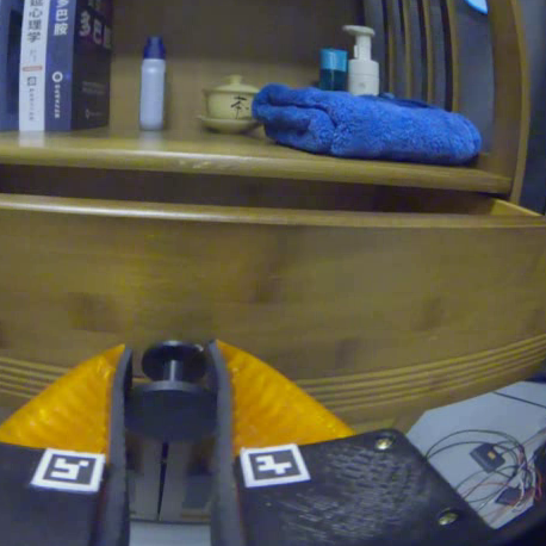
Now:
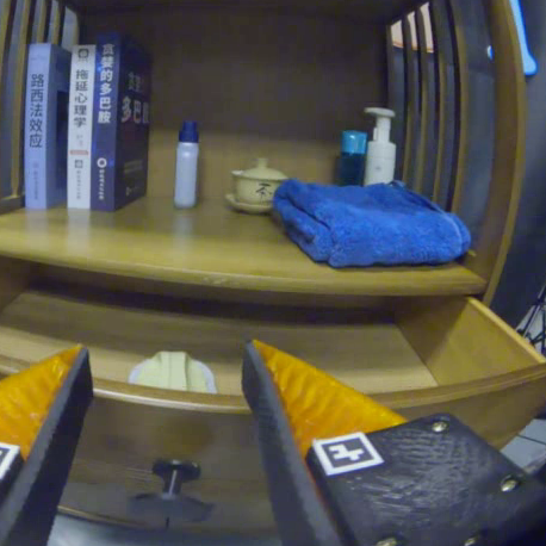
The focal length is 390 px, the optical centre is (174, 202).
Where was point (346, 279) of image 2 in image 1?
[352, 165]
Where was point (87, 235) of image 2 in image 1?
[42, 141]
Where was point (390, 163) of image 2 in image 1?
[375, 81]
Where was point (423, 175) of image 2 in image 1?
[412, 89]
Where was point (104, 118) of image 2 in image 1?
[60, 30]
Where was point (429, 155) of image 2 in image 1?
[416, 67]
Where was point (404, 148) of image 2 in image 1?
[387, 66]
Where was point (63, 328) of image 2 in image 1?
hidden
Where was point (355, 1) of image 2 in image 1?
out of view
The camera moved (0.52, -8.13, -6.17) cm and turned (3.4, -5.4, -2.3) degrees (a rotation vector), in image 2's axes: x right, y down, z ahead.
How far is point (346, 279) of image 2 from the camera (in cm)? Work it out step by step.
Same point in image 1: (352, 165)
Lens distortion: too large to triangulate
Estimated depth ≈ 29.4 cm
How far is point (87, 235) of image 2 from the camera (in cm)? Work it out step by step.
Same point in image 1: (42, 141)
Lens distortion: too large to triangulate
Estimated depth ≈ 38.6 cm
